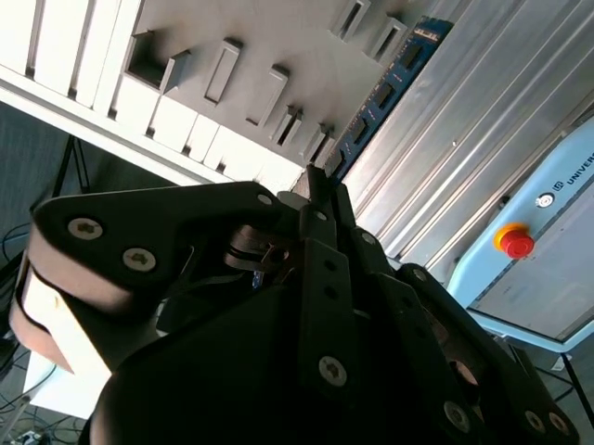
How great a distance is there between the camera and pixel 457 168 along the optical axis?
388mm

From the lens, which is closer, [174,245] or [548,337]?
[174,245]

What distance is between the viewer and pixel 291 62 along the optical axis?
33.0 centimetres

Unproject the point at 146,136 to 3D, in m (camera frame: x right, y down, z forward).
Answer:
(-0.155, -0.086, 0.378)

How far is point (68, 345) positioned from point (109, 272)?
2.1 cm

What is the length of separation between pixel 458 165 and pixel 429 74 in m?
0.102

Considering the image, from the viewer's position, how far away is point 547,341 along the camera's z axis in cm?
47.6

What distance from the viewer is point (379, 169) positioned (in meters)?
0.390

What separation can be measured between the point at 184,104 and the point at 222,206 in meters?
0.285

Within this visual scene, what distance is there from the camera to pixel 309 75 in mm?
336

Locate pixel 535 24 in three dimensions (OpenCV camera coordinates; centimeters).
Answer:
(20.7, -16.9, 31.5)

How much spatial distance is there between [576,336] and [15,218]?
1767 millimetres

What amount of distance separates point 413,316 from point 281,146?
279 mm

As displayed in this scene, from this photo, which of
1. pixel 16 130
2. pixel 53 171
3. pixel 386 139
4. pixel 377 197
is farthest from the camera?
pixel 53 171

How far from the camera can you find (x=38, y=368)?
5.676 feet

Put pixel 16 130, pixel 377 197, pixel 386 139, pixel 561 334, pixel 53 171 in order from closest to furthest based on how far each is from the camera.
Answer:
pixel 386 139
pixel 377 197
pixel 561 334
pixel 16 130
pixel 53 171

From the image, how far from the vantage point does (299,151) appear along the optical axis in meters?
0.376

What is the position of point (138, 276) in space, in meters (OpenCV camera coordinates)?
(-0.031, 0.011, 0.072)

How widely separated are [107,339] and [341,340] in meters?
0.046

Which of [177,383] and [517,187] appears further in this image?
[517,187]

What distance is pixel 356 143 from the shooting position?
0.512ft

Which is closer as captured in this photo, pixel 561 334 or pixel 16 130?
pixel 561 334

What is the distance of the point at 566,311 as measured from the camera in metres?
0.454
